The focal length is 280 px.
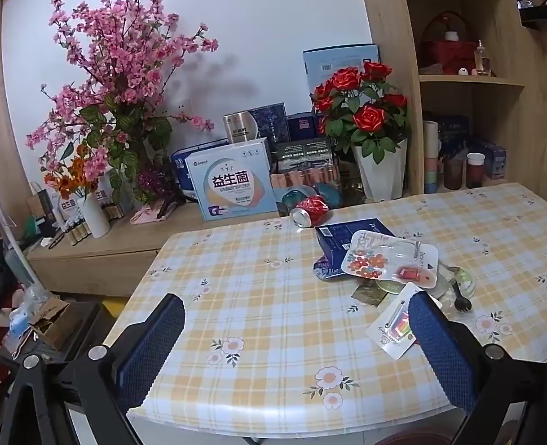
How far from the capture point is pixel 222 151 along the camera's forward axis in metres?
0.831

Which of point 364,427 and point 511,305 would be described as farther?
point 511,305

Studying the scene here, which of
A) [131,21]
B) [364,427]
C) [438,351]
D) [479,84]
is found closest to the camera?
[438,351]

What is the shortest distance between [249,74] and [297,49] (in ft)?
0.691

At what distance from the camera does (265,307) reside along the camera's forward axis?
0.501m

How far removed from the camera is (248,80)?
3.185ft

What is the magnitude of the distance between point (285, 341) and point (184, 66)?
3.470ft

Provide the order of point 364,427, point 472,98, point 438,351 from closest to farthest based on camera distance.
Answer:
point 438,351 < point 364,427 < point 472,98

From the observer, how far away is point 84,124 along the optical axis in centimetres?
81.7

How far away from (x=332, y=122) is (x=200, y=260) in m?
0.496

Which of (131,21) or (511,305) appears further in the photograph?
(131,21)

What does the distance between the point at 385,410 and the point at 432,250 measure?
293mm

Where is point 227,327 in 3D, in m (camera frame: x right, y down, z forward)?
(-0.086, 0.190, 0.470)

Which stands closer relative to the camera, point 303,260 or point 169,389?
point 169,389

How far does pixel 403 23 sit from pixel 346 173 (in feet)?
1.909

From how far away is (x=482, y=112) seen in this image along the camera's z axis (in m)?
0.792

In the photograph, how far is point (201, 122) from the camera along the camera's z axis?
3.088 ft

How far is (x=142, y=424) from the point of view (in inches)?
27.79

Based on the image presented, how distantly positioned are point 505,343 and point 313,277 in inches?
15.21

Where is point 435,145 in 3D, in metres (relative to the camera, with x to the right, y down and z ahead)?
(0.479, -0.227, 0.696)

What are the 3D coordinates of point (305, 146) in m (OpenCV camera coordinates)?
(0.105, -0.251, 0.891)

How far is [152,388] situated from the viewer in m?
0.367

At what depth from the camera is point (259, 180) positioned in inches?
33.93
